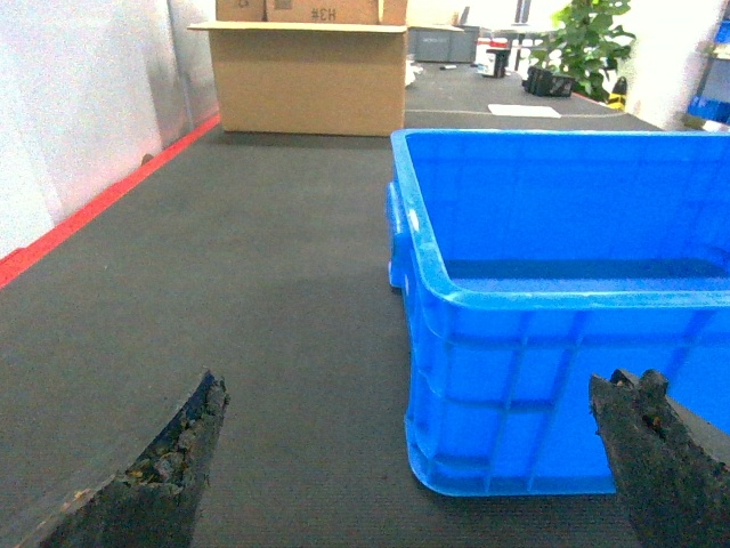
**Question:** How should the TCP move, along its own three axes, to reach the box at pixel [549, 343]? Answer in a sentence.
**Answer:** It's 8.6 cm to the right, 8.5 cm down and 12.5 cm forward.

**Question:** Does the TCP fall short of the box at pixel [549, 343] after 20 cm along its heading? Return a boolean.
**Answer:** False

